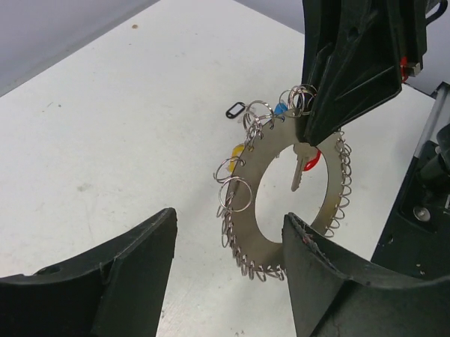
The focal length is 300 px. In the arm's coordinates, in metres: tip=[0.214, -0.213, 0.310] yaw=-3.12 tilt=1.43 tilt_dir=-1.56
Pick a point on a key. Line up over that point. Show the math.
Key: pixel (305, 153)
Going straight down, the gripper lands at: (211, 306)
Offset right in the image ≈ 0.064 m
Offset up in the image ≈ 0.085 m
Image right, in the arm's axes = (cos(yaw), sin(yaw)) = (cos(-3.12), sin(-3.12)) = (-1.000, -0.022)
Image up, in the arm's axes = (-sin(yaw), cos(yaw)) = (0.022, -1.000)
Move = offset right · image right + offset up · image up = 0.064 · (-1.000, -0.022) + 0.085 · (0.022, -1.000) = (-0.062, -0.086) m
Target = tip + move = (0.214, -0.213) + (-0.062, -0.086) = (0.152, -0.299) m
Distance to move = √((-0.062)² + (-0.086)²) = 0.106 m
Lined up before the move (within 0.02 m)? 0.106 ≥ 0.02, so no
